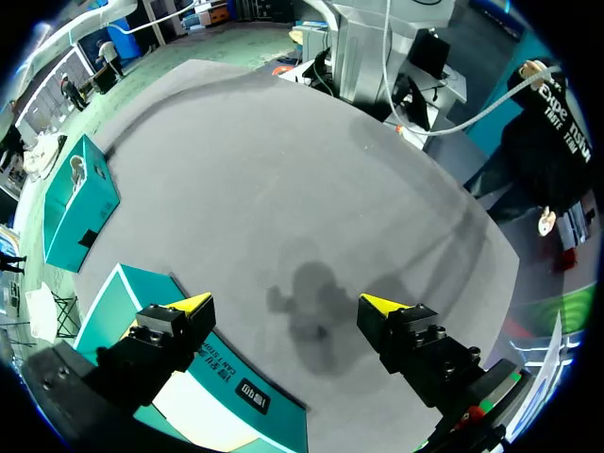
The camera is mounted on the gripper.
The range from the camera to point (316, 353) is 11.3 inches.
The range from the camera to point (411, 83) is 26.1 inches.
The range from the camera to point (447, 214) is 14.3 inches.
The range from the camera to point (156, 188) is 15.7 inches.
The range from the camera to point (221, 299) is 12.6 inches.
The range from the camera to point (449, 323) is 11.3 inches.
